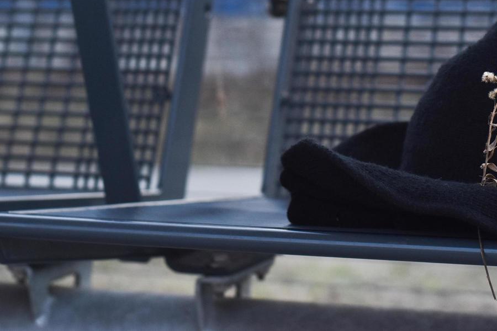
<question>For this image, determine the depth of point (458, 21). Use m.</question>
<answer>1.809 m</answer>
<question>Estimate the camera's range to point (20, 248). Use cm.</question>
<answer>122.6 cm</answer>
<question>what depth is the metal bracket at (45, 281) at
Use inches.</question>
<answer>59.1 in</answer>
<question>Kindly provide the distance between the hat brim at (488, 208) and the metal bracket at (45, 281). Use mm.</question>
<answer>624 mm</answer>
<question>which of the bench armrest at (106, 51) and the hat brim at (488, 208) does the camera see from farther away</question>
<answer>the bench armrest</answer>
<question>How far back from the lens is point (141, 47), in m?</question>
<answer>1.793 m</answer>
